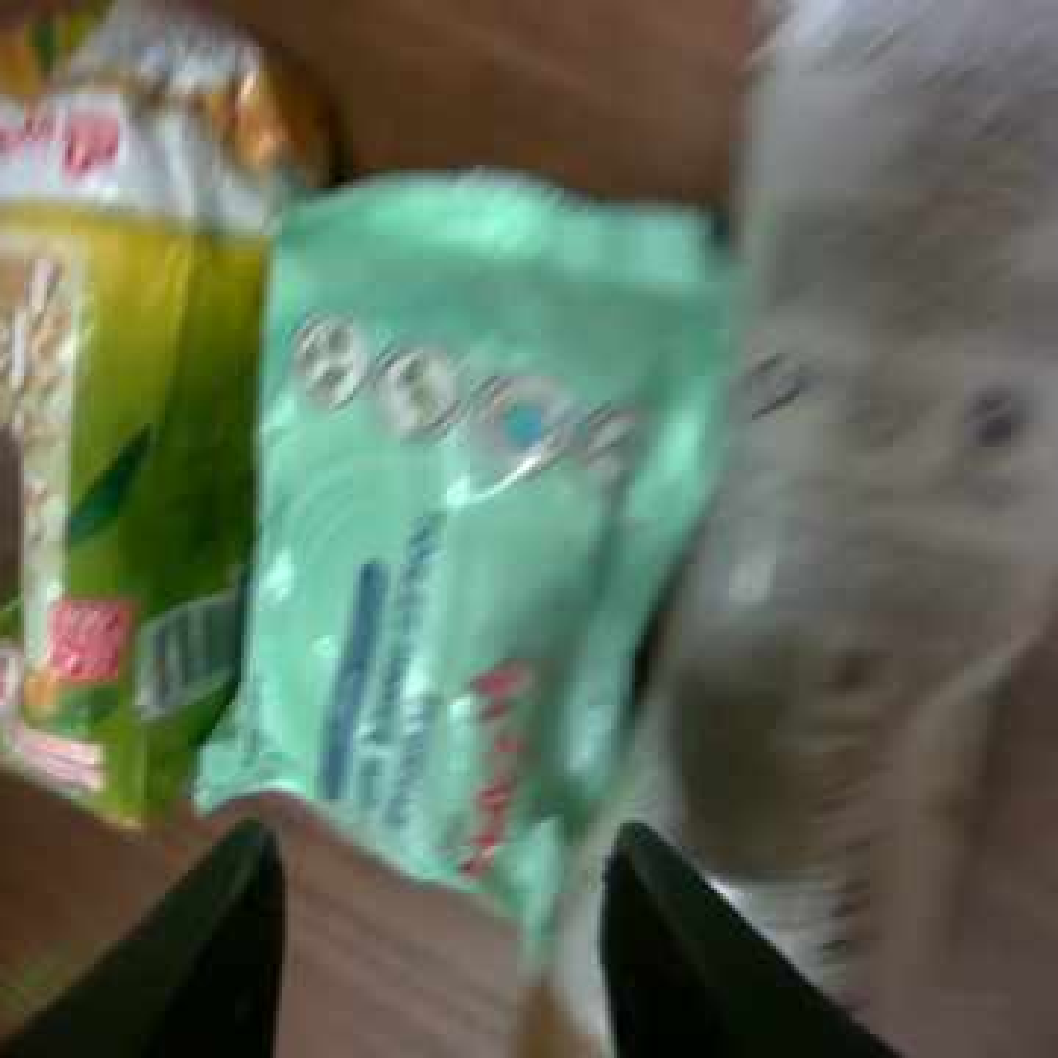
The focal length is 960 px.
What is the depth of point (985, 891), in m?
0.141
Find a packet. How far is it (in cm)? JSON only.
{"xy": [495, 351], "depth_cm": 13.0}
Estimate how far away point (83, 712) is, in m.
0.164
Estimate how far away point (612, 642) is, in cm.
13.8
